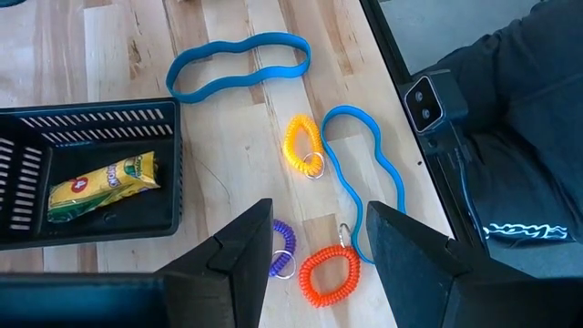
true width of the yellow packet at 126,178 (cm): 3.2
the yellow packet at 126,178 longest dimension (cm): 9.3
the yellow packet at 126,178 depth (cm): 24.7
3D distance between the yellow packet at 126,178 and the purple coil at 282,228 (cm): 14.0
